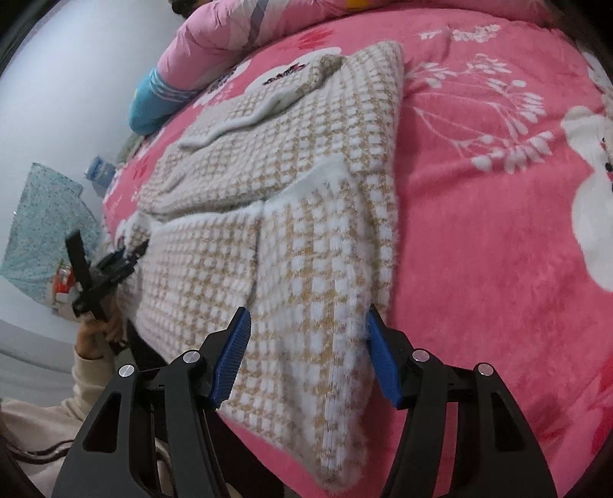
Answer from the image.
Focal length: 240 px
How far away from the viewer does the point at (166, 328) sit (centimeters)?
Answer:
19.6 centimeters.
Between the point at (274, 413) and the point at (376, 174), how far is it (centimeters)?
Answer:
16.0 centimeters.
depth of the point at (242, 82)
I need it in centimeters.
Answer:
41.1 centimeters.
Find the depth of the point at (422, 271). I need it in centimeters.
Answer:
12.6 centimeters.
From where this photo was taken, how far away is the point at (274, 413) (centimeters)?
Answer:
11.7 centimeters.
